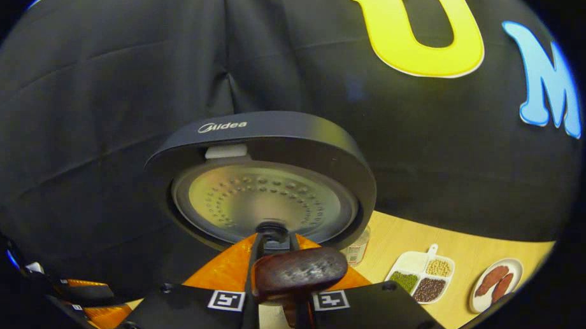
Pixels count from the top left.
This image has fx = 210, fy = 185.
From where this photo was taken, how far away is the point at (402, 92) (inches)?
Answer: ~17.1 inches
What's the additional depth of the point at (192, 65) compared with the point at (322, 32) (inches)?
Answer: ~7.3 inches
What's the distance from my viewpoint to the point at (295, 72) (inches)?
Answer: ~20.8 inches
